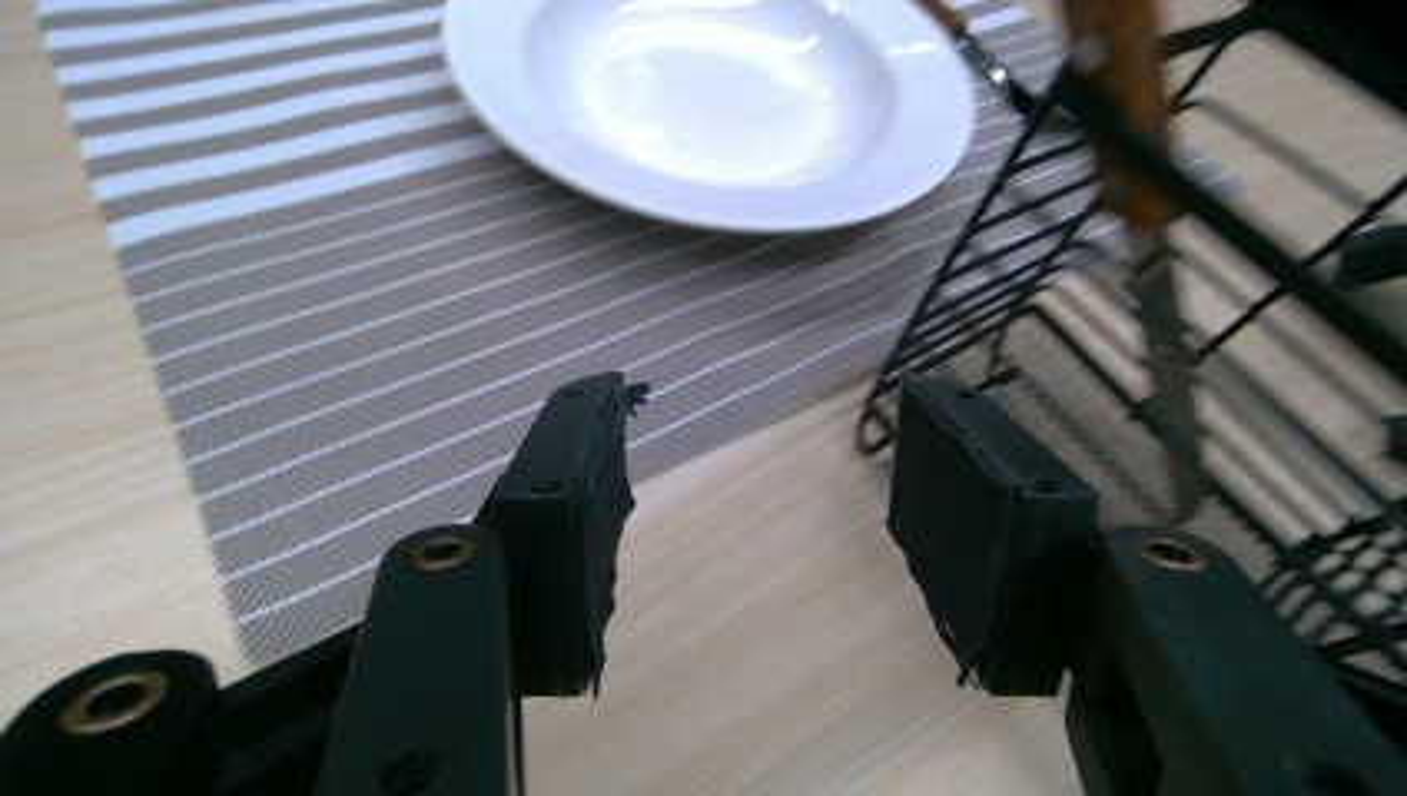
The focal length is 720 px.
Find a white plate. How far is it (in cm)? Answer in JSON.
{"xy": [735, 114], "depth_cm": 30.6}
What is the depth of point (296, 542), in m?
0.191
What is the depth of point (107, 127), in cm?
25.9
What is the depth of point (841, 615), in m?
0.204
